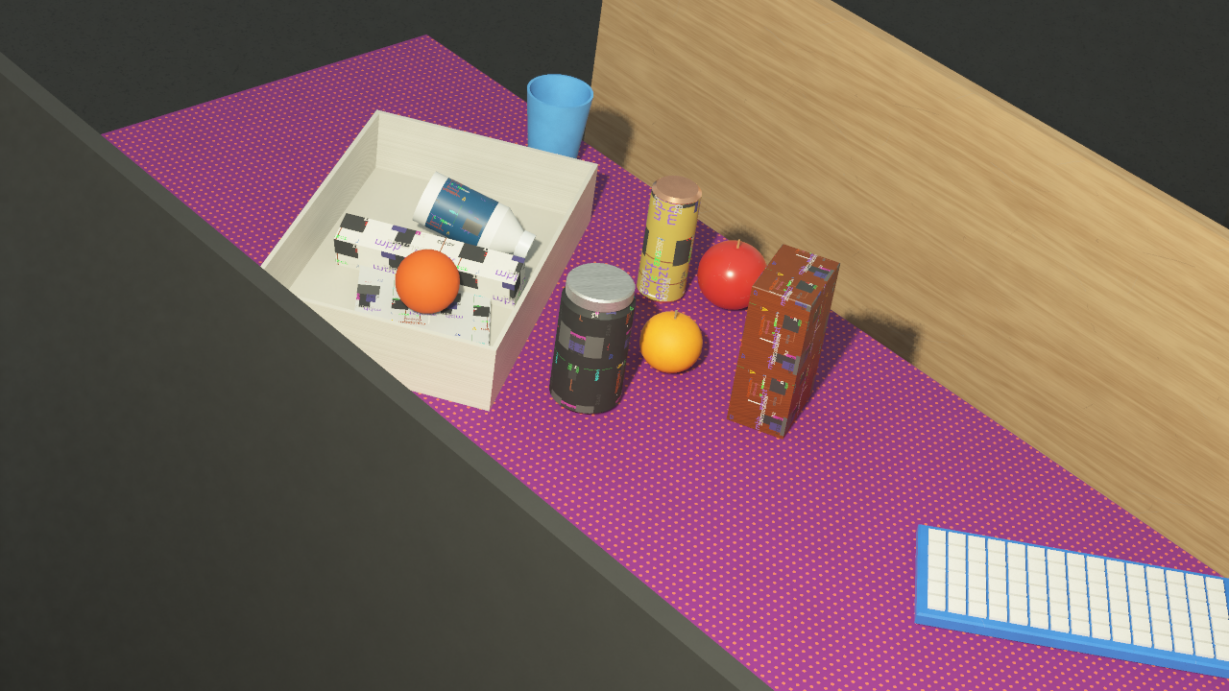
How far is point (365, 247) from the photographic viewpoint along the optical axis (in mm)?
2358

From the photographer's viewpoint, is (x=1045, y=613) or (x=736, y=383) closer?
(x=1045, y=613)

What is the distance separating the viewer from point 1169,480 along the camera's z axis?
2591mm

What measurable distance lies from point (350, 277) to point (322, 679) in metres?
0.50

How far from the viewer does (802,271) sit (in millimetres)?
2201

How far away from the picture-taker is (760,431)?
7.399 feet

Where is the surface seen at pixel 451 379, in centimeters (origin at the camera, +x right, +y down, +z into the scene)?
(-16.1, 3.4, 221.9)

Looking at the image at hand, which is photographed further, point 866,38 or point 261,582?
point 866,38

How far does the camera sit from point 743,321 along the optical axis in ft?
7.91

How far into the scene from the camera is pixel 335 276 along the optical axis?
2.38 metres

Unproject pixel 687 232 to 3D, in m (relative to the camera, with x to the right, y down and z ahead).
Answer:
(0.077, -0.119, 2.368)

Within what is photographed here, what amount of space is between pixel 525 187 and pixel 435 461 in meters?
0.80

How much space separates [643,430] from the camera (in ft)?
7.33

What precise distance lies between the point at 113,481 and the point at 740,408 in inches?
24.81

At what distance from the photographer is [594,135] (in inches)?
124.65

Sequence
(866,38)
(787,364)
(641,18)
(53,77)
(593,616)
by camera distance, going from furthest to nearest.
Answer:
(53,77) → (641,18) → (866,38) → (787,364) → (593,616)

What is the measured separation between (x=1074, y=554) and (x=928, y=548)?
0.14 meters
